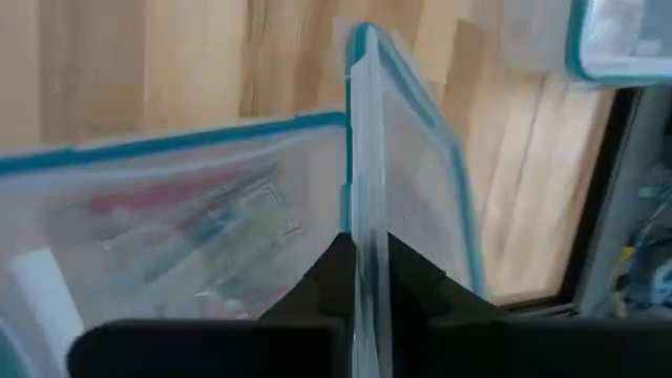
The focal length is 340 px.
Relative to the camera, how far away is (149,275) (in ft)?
0.66

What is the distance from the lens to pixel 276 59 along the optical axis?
211 millimetres

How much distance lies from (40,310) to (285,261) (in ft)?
0.45

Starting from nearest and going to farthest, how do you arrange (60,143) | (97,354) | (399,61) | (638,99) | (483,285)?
1. (97,354)
2. (60,143)
3. (399,61)
4. (483,285)
5. (638,99)

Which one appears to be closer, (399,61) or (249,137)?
(249,137)

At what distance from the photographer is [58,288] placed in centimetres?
18.2

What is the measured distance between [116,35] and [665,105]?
570 millimetres

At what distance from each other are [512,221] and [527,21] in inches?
7.45

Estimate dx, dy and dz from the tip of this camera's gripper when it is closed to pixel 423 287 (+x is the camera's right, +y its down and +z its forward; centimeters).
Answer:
(0.7, 0.1, -4.1)

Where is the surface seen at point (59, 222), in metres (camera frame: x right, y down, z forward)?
(-0.144, 0.018, 0.176)

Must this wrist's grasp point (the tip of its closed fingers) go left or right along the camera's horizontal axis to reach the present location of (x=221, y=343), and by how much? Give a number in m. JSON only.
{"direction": "left", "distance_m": 0.022}

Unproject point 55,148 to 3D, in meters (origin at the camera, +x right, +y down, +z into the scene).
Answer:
(-0.140, -0.020, 0.170)

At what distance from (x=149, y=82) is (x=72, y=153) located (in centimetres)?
5.3

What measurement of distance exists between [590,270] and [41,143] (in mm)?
544

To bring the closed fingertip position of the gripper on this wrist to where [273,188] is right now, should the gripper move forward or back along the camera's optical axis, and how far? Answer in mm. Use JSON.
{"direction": "forward", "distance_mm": 117}

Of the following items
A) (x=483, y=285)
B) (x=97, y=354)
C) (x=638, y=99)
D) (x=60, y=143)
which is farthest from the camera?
(x=638, y=99)

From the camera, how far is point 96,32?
0.550 ft

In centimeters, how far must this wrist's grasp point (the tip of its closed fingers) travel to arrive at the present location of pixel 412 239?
19.0

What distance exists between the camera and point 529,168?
0.35 m

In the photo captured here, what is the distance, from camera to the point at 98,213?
0.18 meters

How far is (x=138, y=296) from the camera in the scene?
0.20m

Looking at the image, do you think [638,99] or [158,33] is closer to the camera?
[158,33]

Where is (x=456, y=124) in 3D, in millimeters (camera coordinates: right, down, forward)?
(104, -54, 289)

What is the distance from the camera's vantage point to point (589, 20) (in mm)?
224

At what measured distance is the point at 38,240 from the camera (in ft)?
0.57

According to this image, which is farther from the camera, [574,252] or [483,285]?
[574,252]

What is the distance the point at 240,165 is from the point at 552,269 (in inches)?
15.48
